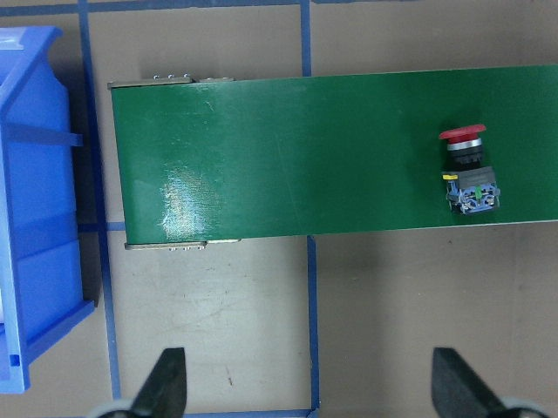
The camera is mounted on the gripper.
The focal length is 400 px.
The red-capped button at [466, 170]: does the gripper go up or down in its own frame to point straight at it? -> Go up.
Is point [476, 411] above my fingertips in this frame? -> No.
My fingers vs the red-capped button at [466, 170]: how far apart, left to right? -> Roughly 15.8 centimetres to the right.
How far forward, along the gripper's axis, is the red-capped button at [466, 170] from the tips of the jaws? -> The red-capped button at [466, 170]: 21.9 centimetres.
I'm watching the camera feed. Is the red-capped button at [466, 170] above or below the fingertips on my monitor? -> The red-capped button at [466, 170] appears above the fingertips in the 2D image.
